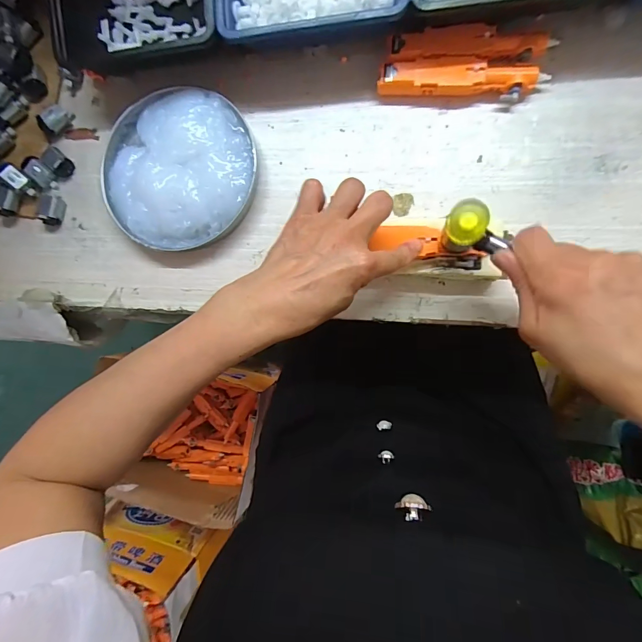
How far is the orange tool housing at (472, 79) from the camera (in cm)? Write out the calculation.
Endpoints: (378, 77), (547, 80)
True size ~ 13.7 cm
Apparent size = sqrt((547 - 378)**2 + (80 - 77)**2) = 169 px
Focal length ~ 370 px
Distance from the camera = focal length * true size / apparent size = 370 * 13.7 / 169 = 30.0 cm
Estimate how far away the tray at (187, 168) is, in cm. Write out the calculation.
Endpoints: (178, 86), (178, 251)
True size ~ 14.9 cm
Apparent size = 251 - 86 = 165 px
Distance from the camera = focal length * true size / apparent size = 370 * 14.9 / 165 = 33.4 cm
